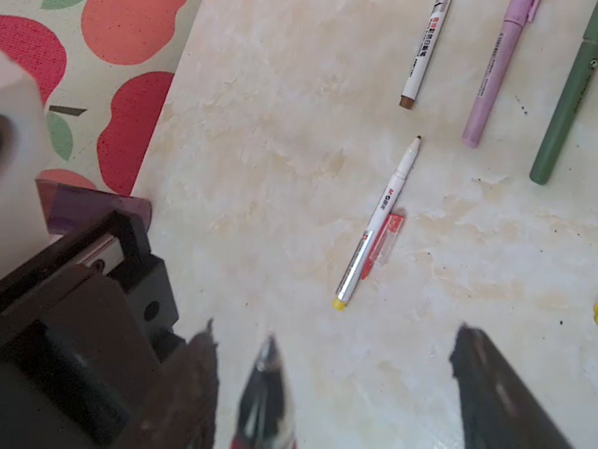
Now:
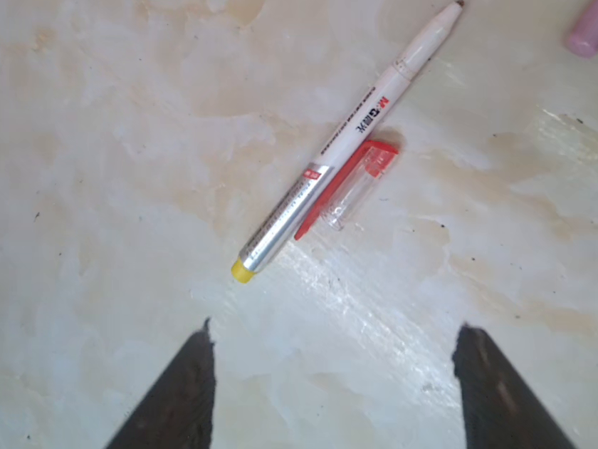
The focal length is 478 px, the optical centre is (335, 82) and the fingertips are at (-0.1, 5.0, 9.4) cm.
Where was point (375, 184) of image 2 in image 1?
[395, 238]
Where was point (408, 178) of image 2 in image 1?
[411, 231]
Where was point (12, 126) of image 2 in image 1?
[237, 257]
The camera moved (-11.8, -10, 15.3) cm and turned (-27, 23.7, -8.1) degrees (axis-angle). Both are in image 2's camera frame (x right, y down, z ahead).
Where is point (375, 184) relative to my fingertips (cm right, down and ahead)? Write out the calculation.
Same point in image 1: (395, 238)
Lens distortion: small
Corrected for the turn = (395, 238) rotated by (27, -23.7, 8.1) degrees = (185, -2)
Disparity in x = 185 - 375 = -190 px
Pixels from centre = 185 - 335 = -150 px
Depth = (focal length * move right - pixels from centre * move ahead) / disparity = (478 * (-11.8) - (-150) * 15.3) / (-190) = (-5640.4 - (-2295)) / (-190) = -3345.4 / (-190) = 17.6 cm
Right of the camera: about 1.5 cm
Down from the camera: about 3.5 cm
Offset = (right, down, depth) - fingertips = (1.5, 3.5, 17.6) - (-0.1, 5.0, 9.4) = (1.6, -1.5, 8.2) cm
Between the fingers? no
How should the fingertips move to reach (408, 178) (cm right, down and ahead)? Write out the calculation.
Same point in image 1: (411, 231)
Lens distortion: small
Corrected for the turn = (411, 231) rotated by (27, -23.7, 8.1) degrees = (202, -7)
Disparity in x = 202 - 408 = -206 px
Pixels from centre = 202 - 335 = -133 px
Depth = (focal length * move right - pixels from centre * move ahead) / disparity = (478 * (-11.8) - (-133) * 15.3) / (-206) = (-5640.4 - (-2034.9)) / (-206) = -3605.5 / (-206) = 17.5 cm
Right of the camera: about 2.7 cm
Down from the camera: about 3.3 cm
Offset = (right, down, depth) - fingertips = (2.7, 3.3, 17.5) - (-0.1, 5.0, 9.4) = (2.8, -1.7, 8.1) cm
Between the fingers? no
